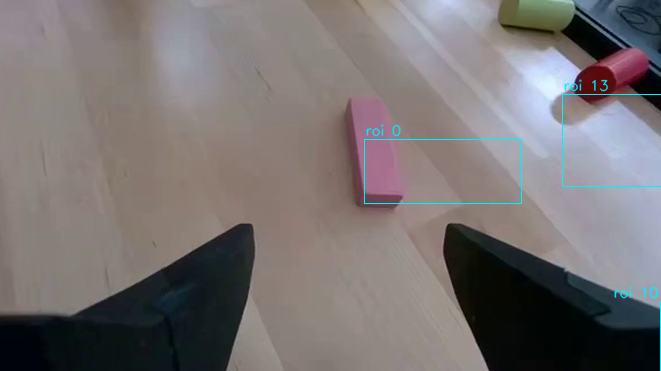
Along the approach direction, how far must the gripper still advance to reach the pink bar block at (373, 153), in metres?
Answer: ~0.120 m
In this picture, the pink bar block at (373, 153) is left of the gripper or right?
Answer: right
